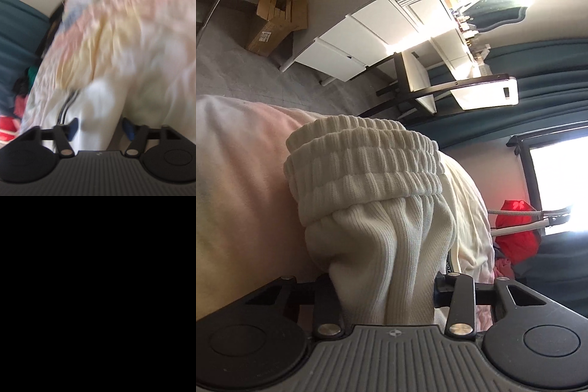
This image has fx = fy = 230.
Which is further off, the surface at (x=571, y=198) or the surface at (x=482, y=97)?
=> surface at (x=571, y=198)
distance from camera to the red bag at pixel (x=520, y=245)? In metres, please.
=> 1.23
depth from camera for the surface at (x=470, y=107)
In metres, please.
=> 1.26
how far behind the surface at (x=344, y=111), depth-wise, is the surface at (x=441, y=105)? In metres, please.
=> 0.40
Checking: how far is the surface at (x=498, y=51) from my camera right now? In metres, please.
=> 1.42
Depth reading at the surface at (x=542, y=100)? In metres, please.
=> 1.30
